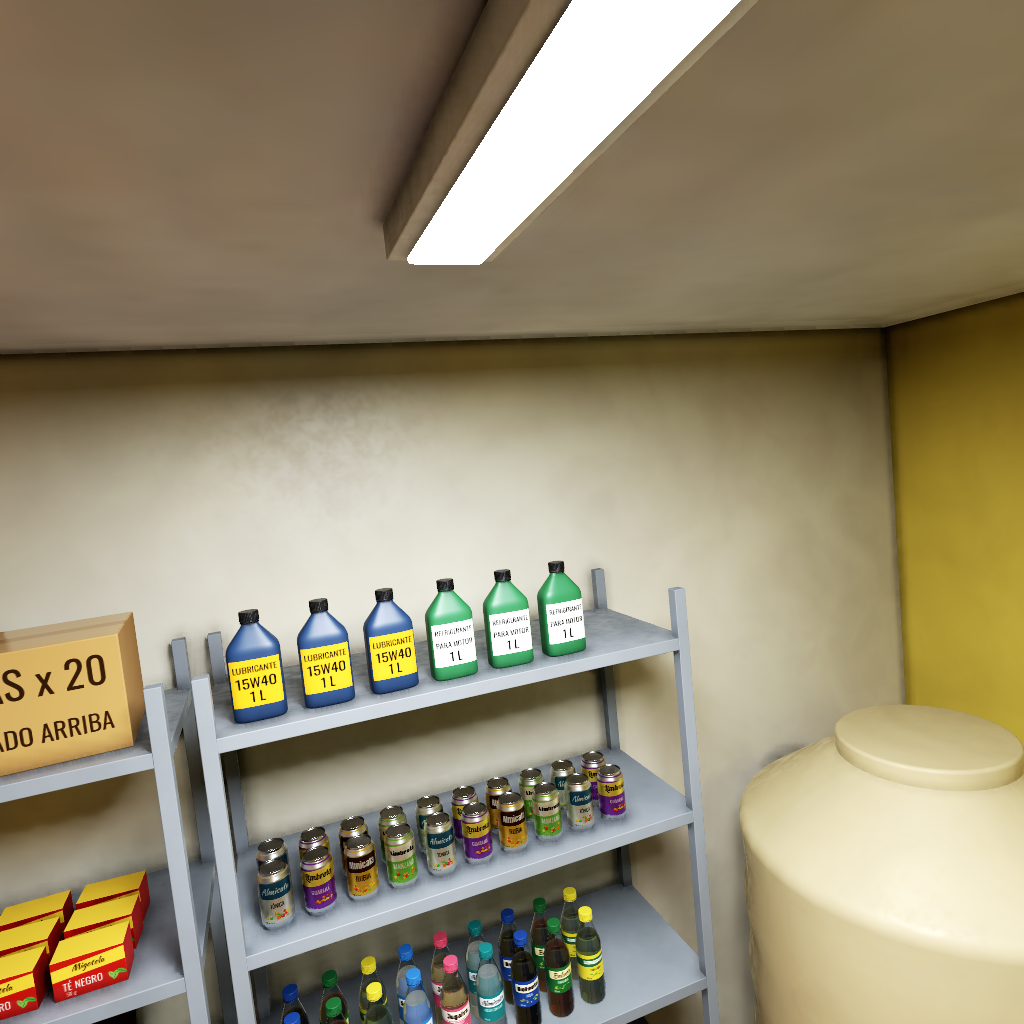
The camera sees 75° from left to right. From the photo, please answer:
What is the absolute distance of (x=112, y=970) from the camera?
126.1 centimetres

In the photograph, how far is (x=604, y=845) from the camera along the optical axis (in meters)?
1.576

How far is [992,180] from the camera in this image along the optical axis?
40.00 inches

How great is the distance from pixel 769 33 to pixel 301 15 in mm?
399

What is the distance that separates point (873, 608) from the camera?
2460mm

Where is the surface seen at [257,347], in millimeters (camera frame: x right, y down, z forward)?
(-643, -416, 1685)

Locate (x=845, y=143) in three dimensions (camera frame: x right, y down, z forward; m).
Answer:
(0.416, -0.460, 0.832)

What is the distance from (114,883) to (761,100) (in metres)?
1.853

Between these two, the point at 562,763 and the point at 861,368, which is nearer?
the point at 562,763

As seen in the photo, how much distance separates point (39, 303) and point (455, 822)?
1.380 m

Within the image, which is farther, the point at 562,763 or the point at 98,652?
the point at 562,763

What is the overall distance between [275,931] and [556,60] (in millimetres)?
1568

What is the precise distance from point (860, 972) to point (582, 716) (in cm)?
89.0

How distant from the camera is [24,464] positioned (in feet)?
4.986

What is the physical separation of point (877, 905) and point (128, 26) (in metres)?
1.953

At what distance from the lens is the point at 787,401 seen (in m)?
2.286

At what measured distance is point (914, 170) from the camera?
94.4 cm

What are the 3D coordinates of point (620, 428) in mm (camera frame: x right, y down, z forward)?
(335, -258, 2060)

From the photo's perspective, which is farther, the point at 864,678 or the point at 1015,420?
the point at 864,678

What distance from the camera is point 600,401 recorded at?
2033 millimetres

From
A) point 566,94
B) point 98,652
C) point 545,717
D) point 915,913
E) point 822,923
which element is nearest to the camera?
point 566,94

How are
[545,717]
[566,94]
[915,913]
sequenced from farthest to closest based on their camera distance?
[545,717] → [915,913] → [566,94]

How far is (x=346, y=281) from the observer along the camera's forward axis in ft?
3.952
